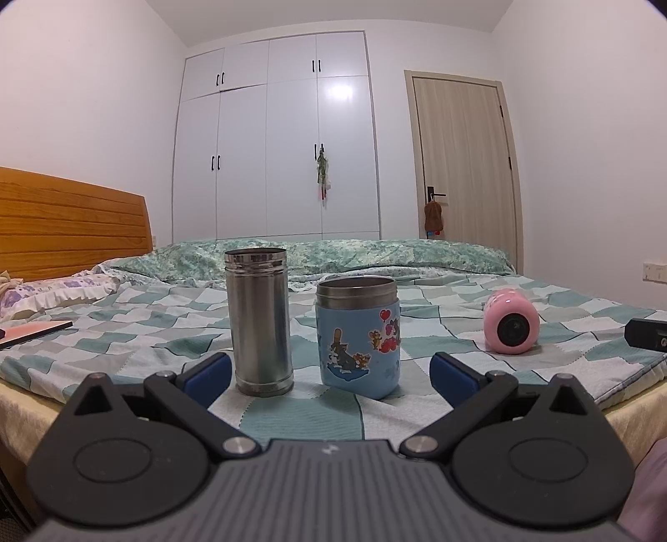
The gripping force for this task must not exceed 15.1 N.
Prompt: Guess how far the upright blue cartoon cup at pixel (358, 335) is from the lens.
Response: 0.27 metres from the camera.

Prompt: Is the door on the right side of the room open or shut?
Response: The door is shut.

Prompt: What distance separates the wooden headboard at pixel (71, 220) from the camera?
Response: I'd say 1.15 metres.

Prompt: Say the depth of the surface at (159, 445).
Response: Approximately 0.05 metres.

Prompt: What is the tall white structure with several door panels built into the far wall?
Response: A built-in wardrobe.

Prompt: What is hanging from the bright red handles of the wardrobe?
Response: The wardrobe handles are black rather than red, and a green decoration with a reddish lower part hangs from one of them.

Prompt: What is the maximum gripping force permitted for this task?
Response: 15.1 N.

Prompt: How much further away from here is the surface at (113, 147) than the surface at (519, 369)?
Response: That's about 1.24 metres.

